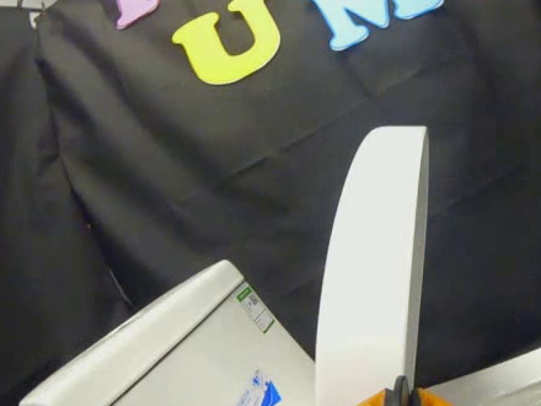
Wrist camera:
Under 200 centimeters from the camera, the spot at [232, 138]? Write 1 for yes and 0 for no. 1
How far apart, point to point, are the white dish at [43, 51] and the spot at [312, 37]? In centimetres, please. no white dish in this image
For this image, determine the depth of the tank at [171, 380]. In centimetres, please. about 32.0 centimeters
What's the distance to the spot at [348, 49] from the camera position? In centimetres, please. about 96.1 centimeters
